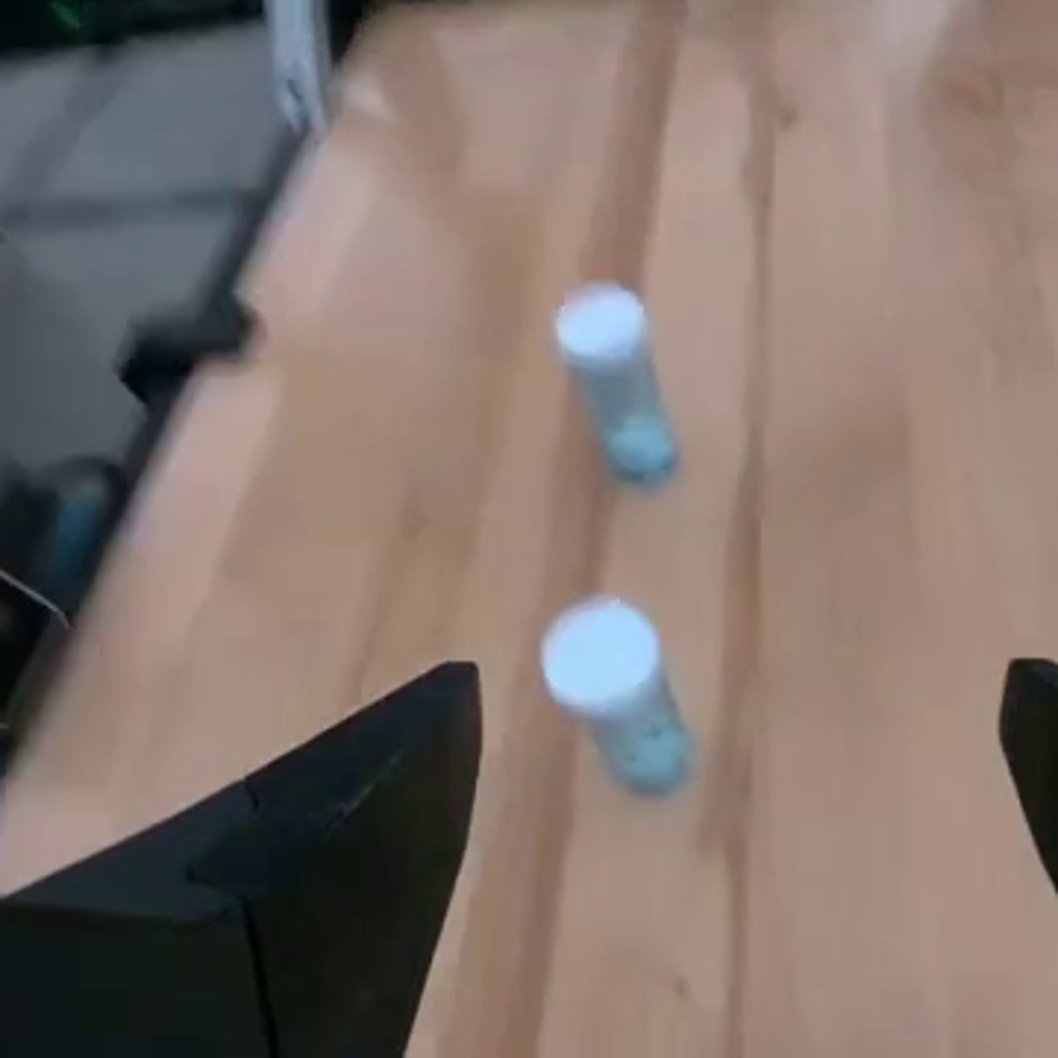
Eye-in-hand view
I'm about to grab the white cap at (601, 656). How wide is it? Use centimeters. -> approx. 2.6 cm
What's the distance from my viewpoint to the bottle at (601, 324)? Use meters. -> approx. 0.267 m
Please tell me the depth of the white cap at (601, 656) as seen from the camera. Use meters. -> approx. 0.209 m
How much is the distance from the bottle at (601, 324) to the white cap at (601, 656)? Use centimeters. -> approx. 10.4 cm
